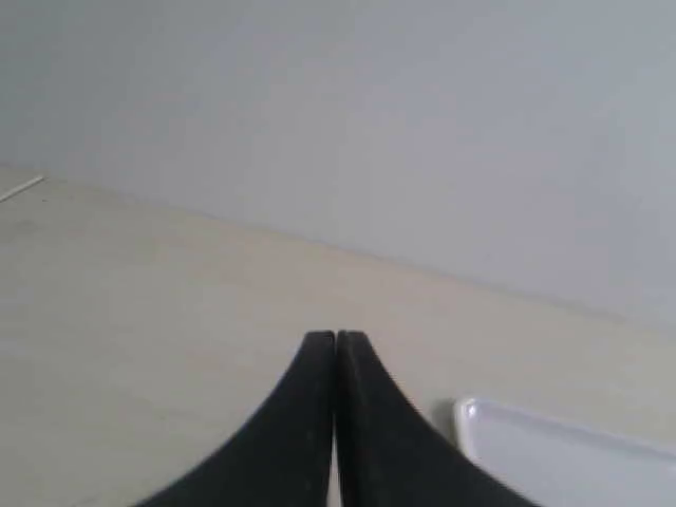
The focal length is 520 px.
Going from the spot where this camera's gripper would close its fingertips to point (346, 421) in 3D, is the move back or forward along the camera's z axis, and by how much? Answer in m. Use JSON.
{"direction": "back", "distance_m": 0.029}

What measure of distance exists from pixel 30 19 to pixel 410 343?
0.58 m

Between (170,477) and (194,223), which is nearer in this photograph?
(170,477)

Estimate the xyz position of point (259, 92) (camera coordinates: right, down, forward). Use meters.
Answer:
(-0.095, -0.171, 0.648)

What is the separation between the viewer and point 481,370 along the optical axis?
546 mm

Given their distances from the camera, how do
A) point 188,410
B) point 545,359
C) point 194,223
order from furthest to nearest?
1. point 194,223
2. point 545,359
3. point 188,410

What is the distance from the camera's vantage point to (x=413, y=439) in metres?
0.07

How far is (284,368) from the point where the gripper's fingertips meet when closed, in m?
0.36

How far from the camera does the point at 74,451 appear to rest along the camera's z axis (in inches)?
13.39

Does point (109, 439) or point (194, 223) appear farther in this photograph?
point (194, 223)

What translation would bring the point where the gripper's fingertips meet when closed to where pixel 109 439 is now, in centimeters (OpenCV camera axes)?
(-15.5, 11.0, 23.5)

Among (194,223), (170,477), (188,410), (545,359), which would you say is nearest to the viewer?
(170,477)

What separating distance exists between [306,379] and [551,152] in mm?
650

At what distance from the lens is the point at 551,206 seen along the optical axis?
0.70 metres

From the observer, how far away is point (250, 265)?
24.77 inches

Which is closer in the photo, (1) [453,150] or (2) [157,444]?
(2) [157,444]

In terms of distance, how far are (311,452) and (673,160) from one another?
0.74 meters

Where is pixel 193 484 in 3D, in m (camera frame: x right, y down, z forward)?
(-0.017, 0.030, 0.062)

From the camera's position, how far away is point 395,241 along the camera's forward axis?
2.391 ft

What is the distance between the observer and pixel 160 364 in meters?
0.43

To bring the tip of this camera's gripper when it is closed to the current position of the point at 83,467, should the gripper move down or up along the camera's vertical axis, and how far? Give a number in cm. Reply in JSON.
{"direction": "down", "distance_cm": 11.8}

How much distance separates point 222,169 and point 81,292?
0.26 m

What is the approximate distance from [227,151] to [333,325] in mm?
280

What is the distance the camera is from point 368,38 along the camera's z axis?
615mm

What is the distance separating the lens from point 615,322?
2.445 ft

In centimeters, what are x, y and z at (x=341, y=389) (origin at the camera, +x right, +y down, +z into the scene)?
(0.1, 3.0, 9.8)

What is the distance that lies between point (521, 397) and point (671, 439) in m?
0.15
